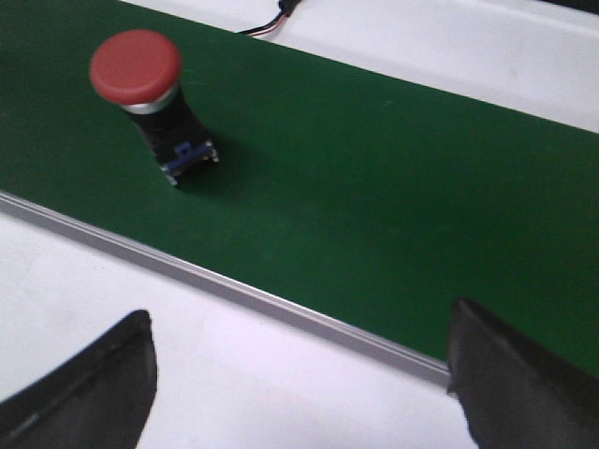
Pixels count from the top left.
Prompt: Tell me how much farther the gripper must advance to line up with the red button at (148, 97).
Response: 90 millimeters.

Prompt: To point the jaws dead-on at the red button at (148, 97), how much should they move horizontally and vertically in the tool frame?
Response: Left 63 millimeters and up 49 millimeters.

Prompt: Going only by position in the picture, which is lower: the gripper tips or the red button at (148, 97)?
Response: The gripper tips.

